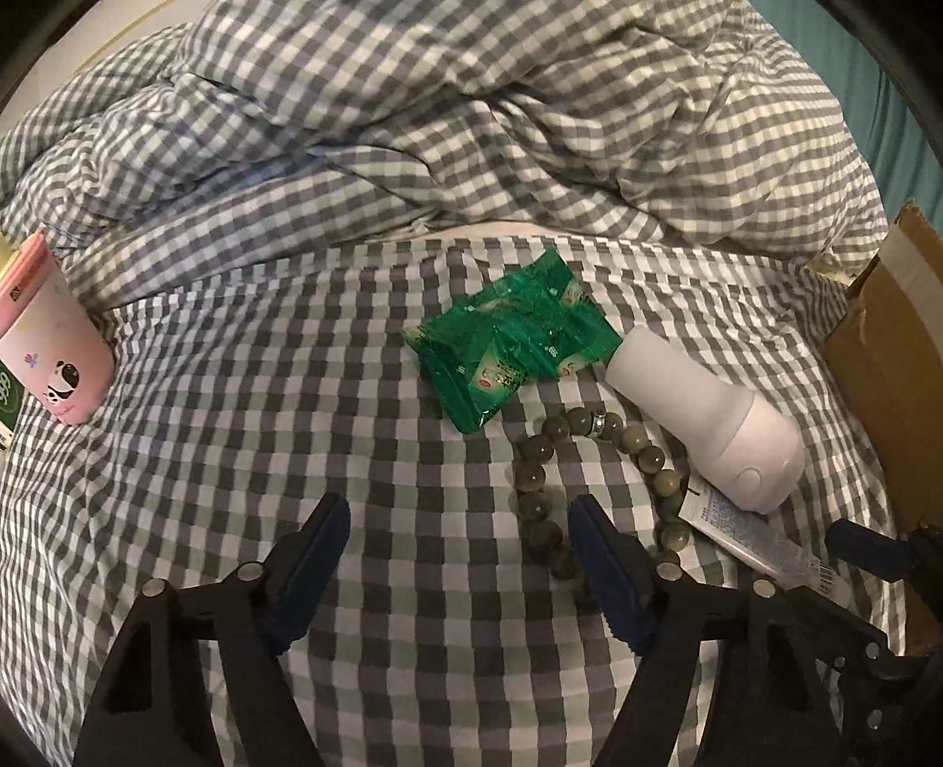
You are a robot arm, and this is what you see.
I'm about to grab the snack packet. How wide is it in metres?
0.076 metres

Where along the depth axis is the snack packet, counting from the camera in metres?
0.140 metres

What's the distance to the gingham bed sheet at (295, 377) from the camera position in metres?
0.161 metres

